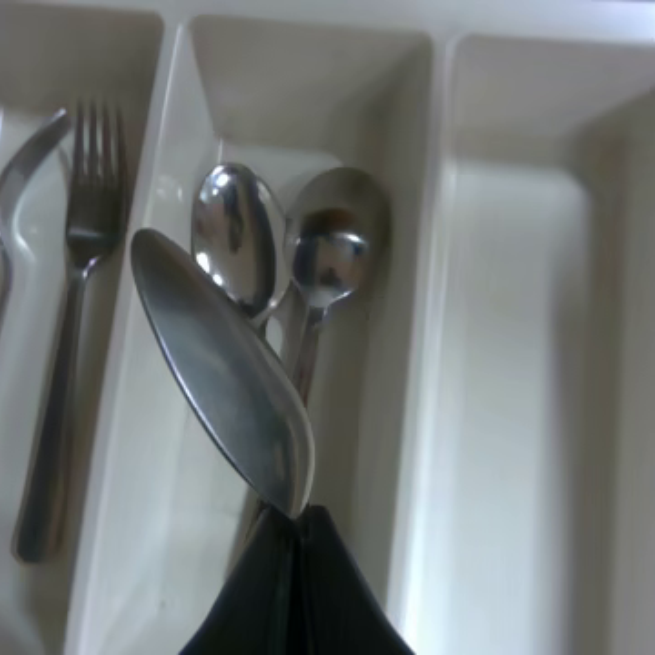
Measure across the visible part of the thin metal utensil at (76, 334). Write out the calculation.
Real span: about 19.5 cm
Edge pixels: (43, 561), (109, 110)
Span in the image = sqrt((109 - 43)^2 + (561 - 110)^2) = 456 px
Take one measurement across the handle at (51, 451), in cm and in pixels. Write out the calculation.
Real span: about 12.0 cm
Edge pixels: (33, 562), (81, 273)
Span in the image = sqrt((81 - 33)^2 + (562 - 273)^2) = 293 px
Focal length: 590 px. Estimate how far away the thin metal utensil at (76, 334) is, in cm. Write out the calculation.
Depth = focal length * real span / span in the image = 590 * 19.5 / 456 = 25.2 cm
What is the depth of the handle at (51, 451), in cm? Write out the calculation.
Depth = focal length * real span / span in the image = 590 * 12.0 / 293 = 24.2 cm
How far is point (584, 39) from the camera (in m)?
0.211
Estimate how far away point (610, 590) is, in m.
0.225
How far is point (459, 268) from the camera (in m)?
0.250
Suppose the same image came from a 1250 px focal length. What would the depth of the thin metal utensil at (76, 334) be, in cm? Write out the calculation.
Depth = focal length * real span / span in the image = 1250 * 19.5 / 456 = 53.5 cm
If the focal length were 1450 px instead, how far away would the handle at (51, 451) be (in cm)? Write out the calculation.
Depth = focal length * real span / span in the image = 1450 * 12.0 / 293 = 59.4 cm
